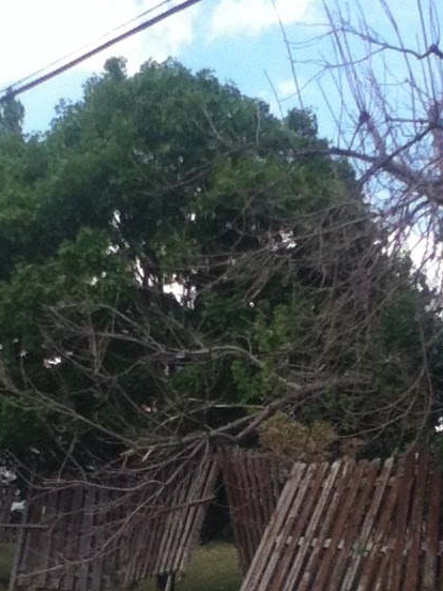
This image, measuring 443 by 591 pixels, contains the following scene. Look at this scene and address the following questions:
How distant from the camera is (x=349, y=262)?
1087cm

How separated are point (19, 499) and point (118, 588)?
8.35 ft

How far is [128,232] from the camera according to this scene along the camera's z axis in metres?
17.1

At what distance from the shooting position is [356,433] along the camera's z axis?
1321 centimetres

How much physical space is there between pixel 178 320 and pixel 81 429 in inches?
77.1

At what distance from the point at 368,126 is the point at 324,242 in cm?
108

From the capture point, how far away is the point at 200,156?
16.6 meters

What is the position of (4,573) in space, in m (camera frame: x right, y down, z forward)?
(-3.49, 4.47, 19.16)

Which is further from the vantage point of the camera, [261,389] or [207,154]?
[207,154]

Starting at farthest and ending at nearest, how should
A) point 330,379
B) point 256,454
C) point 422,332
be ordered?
point 256,454
point 330,379
point 422,332

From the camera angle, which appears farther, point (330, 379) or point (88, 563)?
point (88, 563)

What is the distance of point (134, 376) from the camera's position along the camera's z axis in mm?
16129

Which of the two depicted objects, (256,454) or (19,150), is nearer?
(256,454)

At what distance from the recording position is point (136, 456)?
50.5 feet

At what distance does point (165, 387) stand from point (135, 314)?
3.48 feet

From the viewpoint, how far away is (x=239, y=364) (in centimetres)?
1439

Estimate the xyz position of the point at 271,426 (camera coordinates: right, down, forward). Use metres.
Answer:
(0.55, 1.46, 13.43)

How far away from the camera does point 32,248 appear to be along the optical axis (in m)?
17.3

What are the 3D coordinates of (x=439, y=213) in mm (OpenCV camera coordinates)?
(1768, -661, 10007)

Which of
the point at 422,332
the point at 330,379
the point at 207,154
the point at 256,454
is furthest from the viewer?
the point at 207,154

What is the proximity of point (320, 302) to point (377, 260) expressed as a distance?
7.69 feet

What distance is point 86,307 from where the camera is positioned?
49.3ft

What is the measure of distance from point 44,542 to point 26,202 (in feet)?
15.8
